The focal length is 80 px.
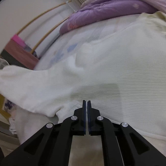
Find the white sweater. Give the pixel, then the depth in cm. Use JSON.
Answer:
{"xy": [129, 76], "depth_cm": 13.0}

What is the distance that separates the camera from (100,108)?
0.131 metres

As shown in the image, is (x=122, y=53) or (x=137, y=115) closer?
(x=137, y=115)

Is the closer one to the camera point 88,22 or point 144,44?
point 144,44

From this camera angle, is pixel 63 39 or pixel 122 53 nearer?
pixel 122 53

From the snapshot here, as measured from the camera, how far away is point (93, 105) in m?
0.139

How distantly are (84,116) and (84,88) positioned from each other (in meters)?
0.087

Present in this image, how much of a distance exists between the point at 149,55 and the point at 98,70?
0.124 meters

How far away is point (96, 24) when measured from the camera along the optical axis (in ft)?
1.330

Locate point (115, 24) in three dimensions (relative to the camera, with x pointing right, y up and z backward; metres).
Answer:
(0.165, 0.300, -0.296)

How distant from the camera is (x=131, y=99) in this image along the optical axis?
112mm

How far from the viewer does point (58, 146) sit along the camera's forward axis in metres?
0.043

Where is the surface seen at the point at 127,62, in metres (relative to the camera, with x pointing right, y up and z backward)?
(0.094, 0.044, -0.145)

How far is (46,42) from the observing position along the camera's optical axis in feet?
4.610

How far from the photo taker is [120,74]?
144mm

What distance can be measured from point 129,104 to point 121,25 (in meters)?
0.361

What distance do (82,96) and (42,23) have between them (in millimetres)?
1926

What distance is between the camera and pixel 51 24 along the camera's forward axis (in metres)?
1.380
